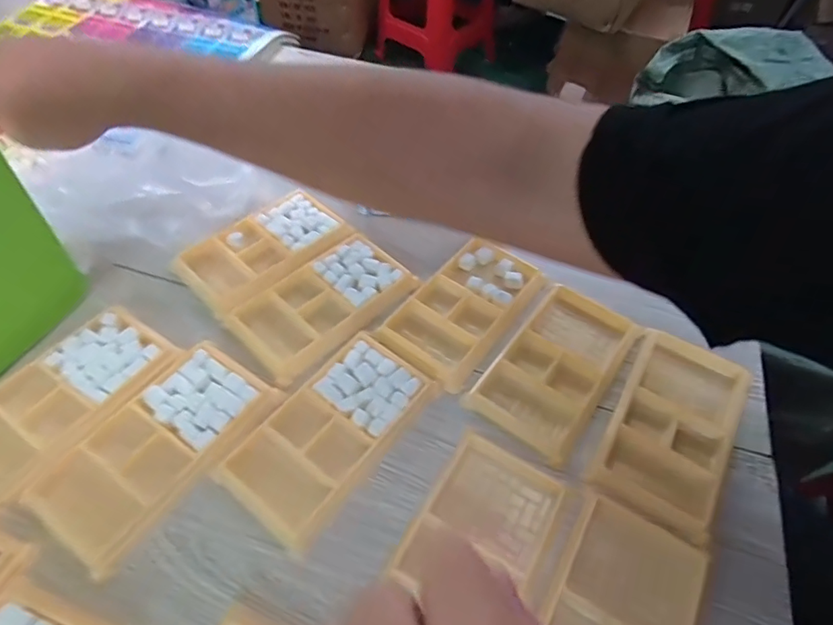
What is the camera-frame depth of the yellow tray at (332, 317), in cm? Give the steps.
Opposite edges: (252, 354), (386, 253)
Real span across the view ≈ 13.3 cm
Span in pixels = √((386 - 252)² + (354 - 253)²) = 168 px
Focal length ≈ 510 px
Depth = focal length · real span / span in pixels = 510 · 13.3 / 168 = 40.4 cm
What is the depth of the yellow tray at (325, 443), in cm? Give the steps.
Opposite edges: (404, 361), (254, 517)
Real span across the view ≈ 14.3 cm
Span in pixels = √((404 - 254)² + (517 - 361)²) = 216 px
Depth = focal length · real span / span in pixels = 510 · 14.3 / 216 = 33.8 cm
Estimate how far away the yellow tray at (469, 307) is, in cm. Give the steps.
Opposite edges: (504, 249), (413, 365)
Real span across the view ≈ 11.7 cm
Span in pixels = √((504 - 413)² + (365 - 249)²) = 147 px
Depth = focal length · real span / span in pixels = 510 · 11.7 / 147 = 40.6 cm
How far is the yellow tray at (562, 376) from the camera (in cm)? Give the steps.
Opposite edges: (603, 306), (512, 436)
Real span across the view ≈ 11.7 cm
Span in pixels = √((603 - 512)² + (436 - 306)²) = 159 px
Depth = focal length · real span / span in pixels = 510 · 11.7 / 159 = 37.5 cm
